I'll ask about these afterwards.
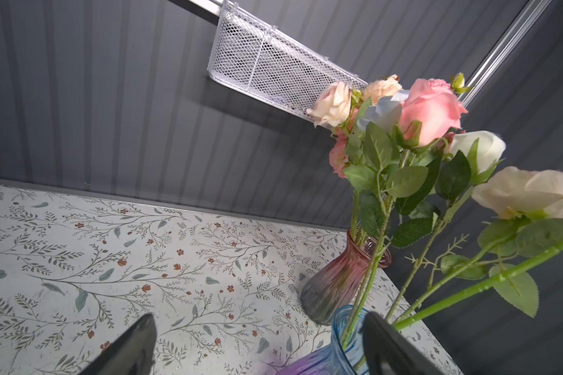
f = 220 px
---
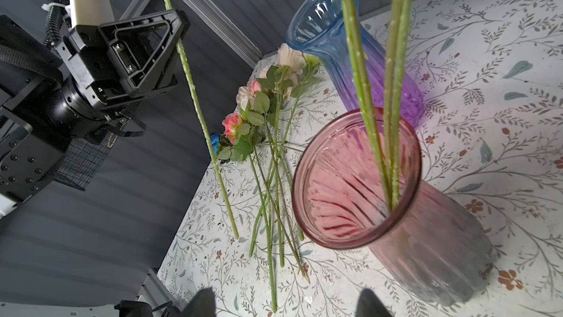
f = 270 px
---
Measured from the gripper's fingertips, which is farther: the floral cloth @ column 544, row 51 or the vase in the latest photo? the floral cloth
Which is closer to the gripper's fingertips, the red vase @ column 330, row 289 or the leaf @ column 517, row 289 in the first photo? the leaf
